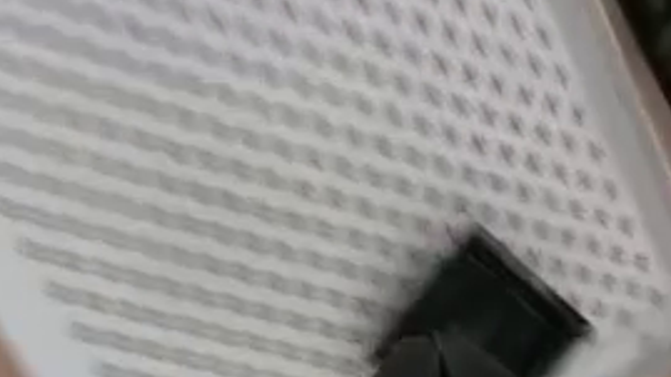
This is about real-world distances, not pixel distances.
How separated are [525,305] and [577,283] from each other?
0.031 metres

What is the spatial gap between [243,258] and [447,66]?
99 millimetres

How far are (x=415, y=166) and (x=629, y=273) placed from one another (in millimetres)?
98

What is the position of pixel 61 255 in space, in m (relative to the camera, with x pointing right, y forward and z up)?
(-0.090, 0.271, -0.022)

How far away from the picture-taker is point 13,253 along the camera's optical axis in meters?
0.268

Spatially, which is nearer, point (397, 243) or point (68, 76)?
point (68, 76)

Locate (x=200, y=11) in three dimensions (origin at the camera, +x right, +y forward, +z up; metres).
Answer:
(-0.044, 0.275, 0.058)

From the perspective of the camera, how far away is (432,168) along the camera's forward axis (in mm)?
294

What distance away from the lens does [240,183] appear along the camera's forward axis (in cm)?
28.1

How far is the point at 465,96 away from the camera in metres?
0.294

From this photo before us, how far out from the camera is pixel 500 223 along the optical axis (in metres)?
0.300

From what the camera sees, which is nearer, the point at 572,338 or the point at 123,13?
the point at 123,13

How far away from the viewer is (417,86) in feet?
0.952

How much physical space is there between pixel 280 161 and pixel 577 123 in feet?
0.367

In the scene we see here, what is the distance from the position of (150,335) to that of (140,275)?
0.068 feet

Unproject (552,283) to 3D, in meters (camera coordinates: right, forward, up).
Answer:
(0.083, 0.306, -0.036)

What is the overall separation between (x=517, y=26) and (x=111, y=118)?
0.146 metres

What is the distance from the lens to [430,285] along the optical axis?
291 mm

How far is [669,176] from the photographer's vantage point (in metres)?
0.302

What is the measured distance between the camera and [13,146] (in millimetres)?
266

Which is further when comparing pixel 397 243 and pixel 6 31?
pixel 397 243
